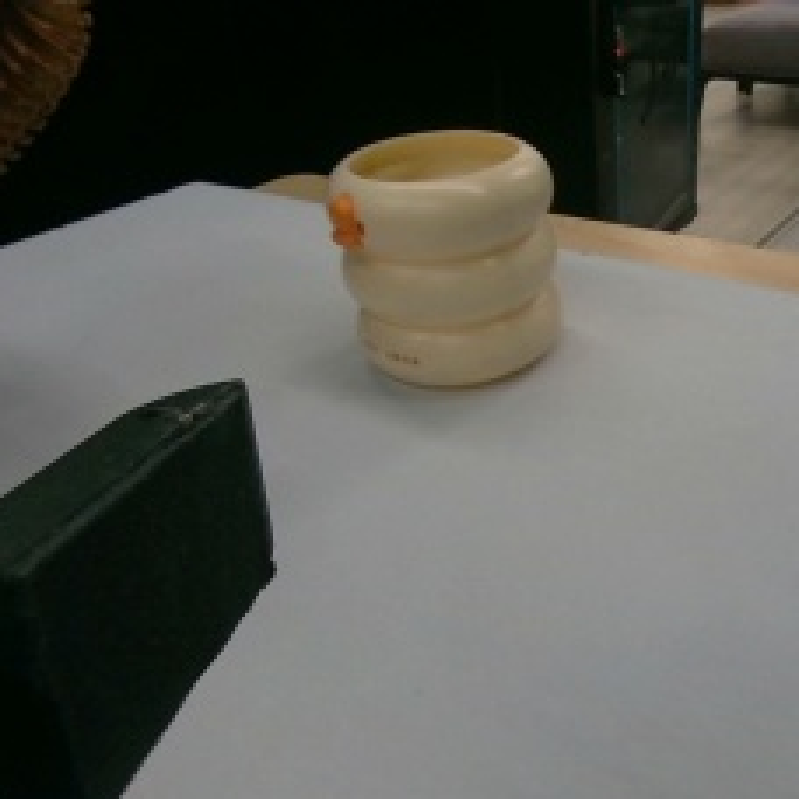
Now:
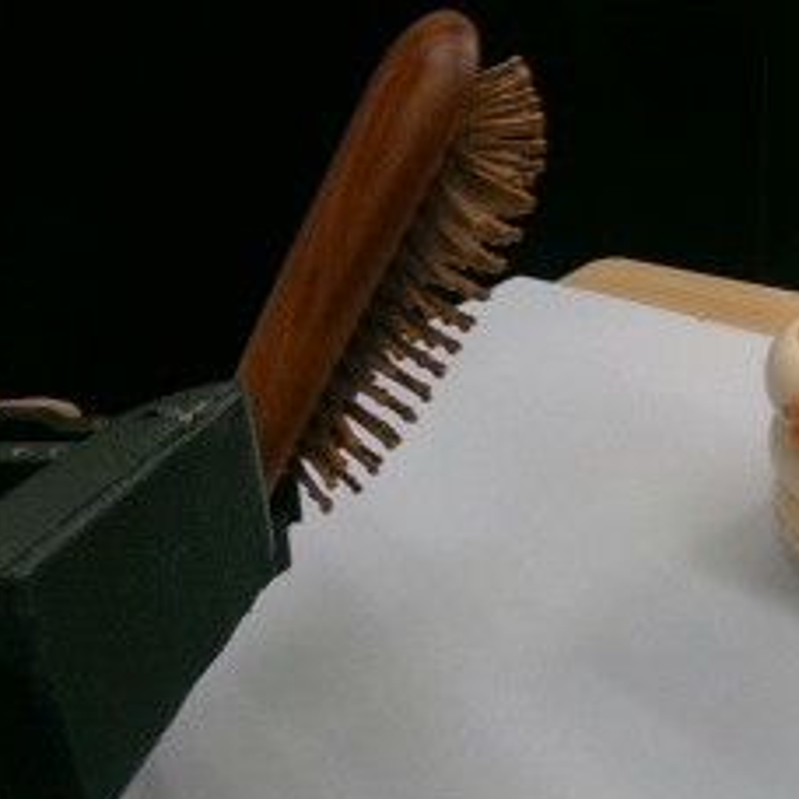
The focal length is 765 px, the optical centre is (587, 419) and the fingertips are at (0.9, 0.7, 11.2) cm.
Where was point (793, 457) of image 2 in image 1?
[350, 267]
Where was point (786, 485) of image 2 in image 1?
[362, 306]
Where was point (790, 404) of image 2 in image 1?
[331, 208]
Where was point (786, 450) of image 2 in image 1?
[347, 265]
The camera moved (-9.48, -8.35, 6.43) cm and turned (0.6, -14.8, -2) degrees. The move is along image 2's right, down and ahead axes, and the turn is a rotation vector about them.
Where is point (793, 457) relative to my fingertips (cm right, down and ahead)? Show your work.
In image 1: (350, 267)
Lens distortion: small
With the camera's turn undone = (350, 267) rotated by (-0.6, 14.8, 2) degrees = (560, 277)
Parallax in x = 560 - 793 = -233 px
Pixels from centre = 560 - 587 = -27 px
Depth = (focal length × move right - pixels from centre × move ahead) / parallax = (765 × (-9.48) - (-27) × 6.43) / (-233) = (-7252.2 - (-173.61)) / (-233) = -7078.59 / (-233) = 30.4 cm
Right of the camera = (x - centre x) × depth / focal length = (793 - 587) × 30.4 / 765 = 8.2 cm
Down from the camera = (y - centre y) × depth / focal length = (457 - 419) × 30.4 / 765 = 1.5 cm
From the fingertips = (right, down, depth) - fingertips = (8.2, 1.5, 30.4) - (0.9, 0.7, 11.2) = (7.3, 0.8, 19.2) cm
Between the fingers? no
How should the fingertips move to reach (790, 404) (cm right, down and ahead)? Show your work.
In image 1: (331, 208)
Lens distortion: small
With the camera's turn undone = (331, 208) rotated by (-0.6, 14.8, 2) degrees = (545, 222)
Parallax in x = 545 - 790 = -245 px
Pixels from centre = 545 - 587 = -42 px
Depth = (focal length × move right - pixels from centre × move ahead) / parallax = (765 × (-9.48) - (-42) × 6.43) / (-245) = (-7252.2 - (-270.06)) / (-245) = -6982.14 / (-245) = 28.5 cm
Right of the camera = (x - centre x) × depth / focal length = (790 - 587) × 28.5 / 765 = 7.6 cm
Down from the camera = (y - centre y) × depth / focal length = (404 - 419) × 28.5 / 765 = -0.6 cm
From the fingertips = (right, down, depth) - fingertips = (7.6, -0.6, 28.5) - (0.9, 0.7, 11.2) = (6.7, -1.3, 17.3) cm
Between the fingers? no
